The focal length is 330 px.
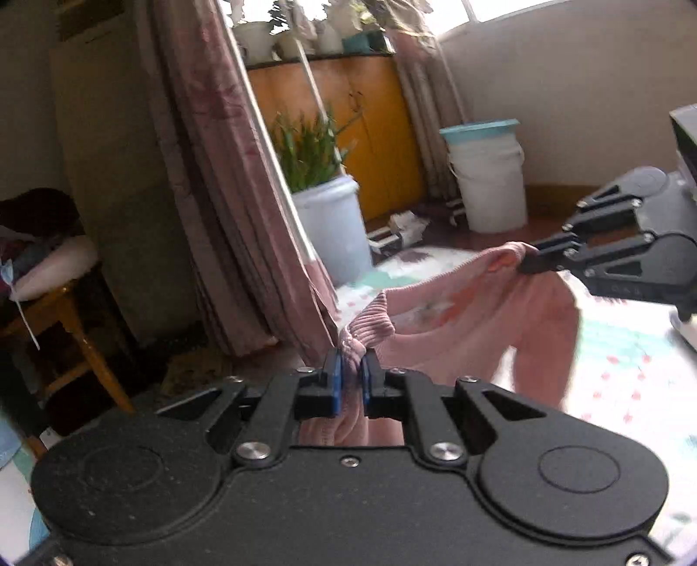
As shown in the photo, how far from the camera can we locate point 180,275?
1043 millimetres

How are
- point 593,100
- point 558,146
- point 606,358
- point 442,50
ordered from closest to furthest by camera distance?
point 606,358 → point 593,100 → point 558,146 → point 442,50

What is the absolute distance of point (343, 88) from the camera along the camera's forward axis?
1.431 metres

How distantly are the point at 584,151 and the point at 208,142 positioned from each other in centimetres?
149.9

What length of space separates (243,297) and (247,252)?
186 millimetres

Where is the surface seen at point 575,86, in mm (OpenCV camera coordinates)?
(1003, -871, 987)

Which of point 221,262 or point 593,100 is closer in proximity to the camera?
point 221,262

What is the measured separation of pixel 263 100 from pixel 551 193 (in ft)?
4.662

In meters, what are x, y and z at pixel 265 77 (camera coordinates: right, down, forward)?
(-0.384, -0.912, 1.205)

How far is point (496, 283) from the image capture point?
0.680ft

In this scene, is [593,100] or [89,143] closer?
[89,143]

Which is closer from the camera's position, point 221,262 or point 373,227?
point 221,262

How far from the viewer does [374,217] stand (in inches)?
64.51

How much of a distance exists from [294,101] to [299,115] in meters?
0.076

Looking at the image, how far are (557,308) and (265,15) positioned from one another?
1.816 m

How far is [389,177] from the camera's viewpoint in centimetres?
164.1

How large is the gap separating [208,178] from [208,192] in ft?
0.268

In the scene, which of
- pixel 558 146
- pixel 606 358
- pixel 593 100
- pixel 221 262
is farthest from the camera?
pixel 558 146

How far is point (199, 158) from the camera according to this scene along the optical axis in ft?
1.833

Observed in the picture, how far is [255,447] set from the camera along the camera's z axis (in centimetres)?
6.0

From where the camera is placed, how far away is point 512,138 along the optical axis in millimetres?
1129

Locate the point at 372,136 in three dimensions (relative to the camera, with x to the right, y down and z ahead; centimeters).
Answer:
(10.9, -74.8, 155.0)

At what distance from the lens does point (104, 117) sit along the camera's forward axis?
31.51 inches
